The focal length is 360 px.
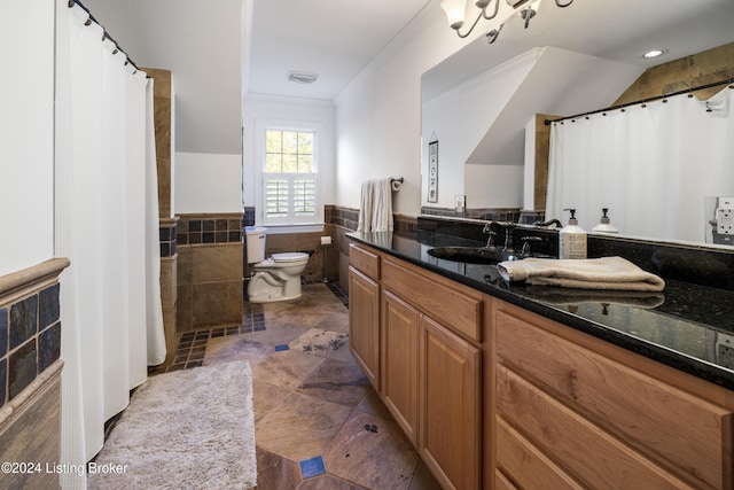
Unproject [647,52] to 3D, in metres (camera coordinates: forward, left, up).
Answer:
(1.16, -0.90, 0.62)

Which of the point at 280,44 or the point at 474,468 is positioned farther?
the point at 280,44

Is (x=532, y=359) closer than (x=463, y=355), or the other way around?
(x=532, y=359)

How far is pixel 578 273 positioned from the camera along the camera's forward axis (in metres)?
0.94

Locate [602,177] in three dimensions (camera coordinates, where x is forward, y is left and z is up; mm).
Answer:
(1314, -863, 248)

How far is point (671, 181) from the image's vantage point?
1.10 metres

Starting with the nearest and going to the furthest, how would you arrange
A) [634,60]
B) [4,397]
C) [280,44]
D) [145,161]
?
[4,397]
[634,60]
[145,161]
[280,44]

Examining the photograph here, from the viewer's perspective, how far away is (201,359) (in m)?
2.42

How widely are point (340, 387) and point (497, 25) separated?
209cm

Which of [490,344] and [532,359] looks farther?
[490,344]

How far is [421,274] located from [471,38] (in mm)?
1405

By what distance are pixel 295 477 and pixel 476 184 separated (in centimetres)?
160

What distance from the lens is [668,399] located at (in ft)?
1.87

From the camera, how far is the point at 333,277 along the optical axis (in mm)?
4566

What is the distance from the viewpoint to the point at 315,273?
4.55 m

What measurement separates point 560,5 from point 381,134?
69.7 inches

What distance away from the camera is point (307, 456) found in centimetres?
152

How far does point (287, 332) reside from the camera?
9.61 feet

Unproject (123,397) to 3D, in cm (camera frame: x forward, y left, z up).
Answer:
(174, 118, -74)

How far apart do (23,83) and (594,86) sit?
5.49ft

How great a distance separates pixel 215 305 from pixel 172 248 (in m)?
0.78

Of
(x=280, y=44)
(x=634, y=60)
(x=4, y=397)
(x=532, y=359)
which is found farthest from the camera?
(x=280, y=44)

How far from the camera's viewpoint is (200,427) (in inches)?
66.1
